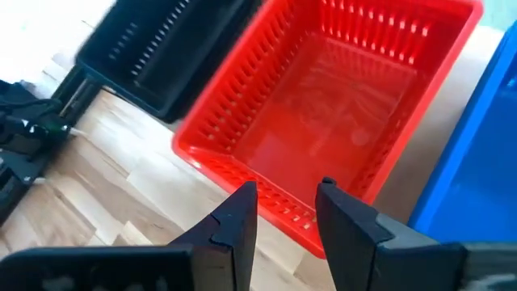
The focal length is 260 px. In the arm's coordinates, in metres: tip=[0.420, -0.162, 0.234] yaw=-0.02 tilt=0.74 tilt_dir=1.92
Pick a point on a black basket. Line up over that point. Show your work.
Black basket: pixel (155, 49)
Spot straight below the gripper: (330, 218)
Gap right in the image ≈ -0.145 m
Gap up in the image ≈ 0.156 m
Image right, in the arm's axes = (cos(yaw), sin(yaw)) = (cos(-0.02), sin(-0.02)) = (1.000, -0.020)
Image up, in the arm's axes = (-sin(yaw), cos(yaw)) = (0.020, 1.000)
Move = gap right * image right + gap up * image up = -0.145 * (1.000, -0.020) + 0.156 * (0.020, 1.000) = (-0.142, 0.159) m
Goal = tip + move = (0.420, -0.162) + (-0.142, 0.159) = (0.278, -0.003) m
Length of the move = sqrt((-0.142)^2 + 0.159^2) = 0.213 m
Lined up to begin with (within 0.02 m)? 0.213 >= 0.02, so no
